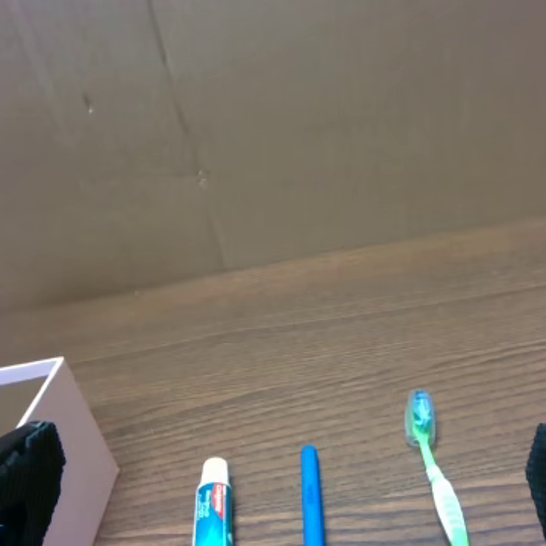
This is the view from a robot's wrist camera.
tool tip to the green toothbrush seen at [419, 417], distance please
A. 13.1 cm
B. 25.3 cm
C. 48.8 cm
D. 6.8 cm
B. 25.3 cm
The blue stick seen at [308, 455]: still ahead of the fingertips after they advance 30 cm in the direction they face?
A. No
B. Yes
A. No
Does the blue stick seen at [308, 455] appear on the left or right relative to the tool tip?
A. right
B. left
A. right
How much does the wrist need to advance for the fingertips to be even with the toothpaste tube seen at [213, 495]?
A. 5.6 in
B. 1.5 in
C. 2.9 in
A. 5.6 in
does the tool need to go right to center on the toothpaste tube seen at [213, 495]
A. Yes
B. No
B. No
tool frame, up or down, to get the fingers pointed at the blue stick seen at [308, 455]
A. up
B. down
B. down
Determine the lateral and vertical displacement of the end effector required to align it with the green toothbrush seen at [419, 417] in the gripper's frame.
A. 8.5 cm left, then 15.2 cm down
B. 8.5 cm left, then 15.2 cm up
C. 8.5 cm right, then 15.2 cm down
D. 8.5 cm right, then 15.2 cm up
C. 8.5 cm right, then 15.2 cm down
